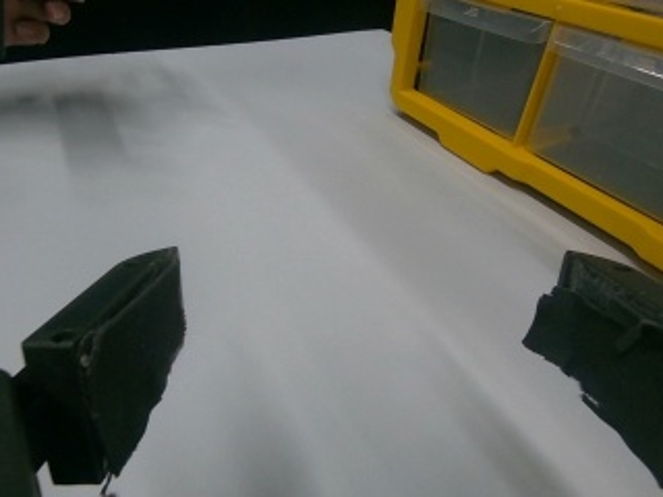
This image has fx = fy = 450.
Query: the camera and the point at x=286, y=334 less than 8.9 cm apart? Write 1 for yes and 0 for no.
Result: 0
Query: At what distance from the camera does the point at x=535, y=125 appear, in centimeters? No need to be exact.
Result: About 31 cm
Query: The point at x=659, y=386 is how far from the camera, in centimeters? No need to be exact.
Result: About 7 cm
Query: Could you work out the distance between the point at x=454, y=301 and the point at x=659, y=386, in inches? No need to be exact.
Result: About 7 in
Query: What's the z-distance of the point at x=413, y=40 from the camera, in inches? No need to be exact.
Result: About 15 in
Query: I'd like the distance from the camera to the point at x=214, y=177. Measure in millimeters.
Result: About 313 mm
